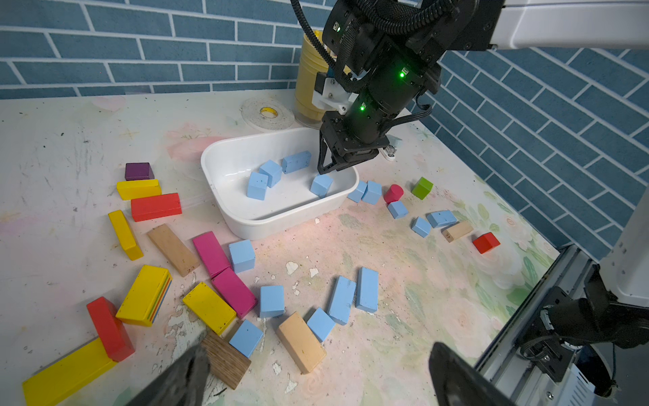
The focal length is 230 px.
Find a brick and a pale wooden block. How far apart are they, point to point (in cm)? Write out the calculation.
Brick: pixel (296, 161), depth ≈ 43.4 cm
Pale wooden block: pixel (302, 343), depth ≈ 26.7 cm
Gap across the image ≈ 23.7 cm
Depth gap = 43.4 - 26.7 = 16.7 cm
Distance = sqrt(gap across the image^2 + depth gap^2) = sqrt(23.7^2 + 16.7^2) = 29.0 cm
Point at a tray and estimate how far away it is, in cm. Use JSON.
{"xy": [280, 225], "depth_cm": 35.3}
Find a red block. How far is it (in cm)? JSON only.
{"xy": [156, 206], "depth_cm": 32.6}
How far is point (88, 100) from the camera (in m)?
0.416
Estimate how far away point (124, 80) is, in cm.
44.6
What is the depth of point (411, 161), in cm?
60.3
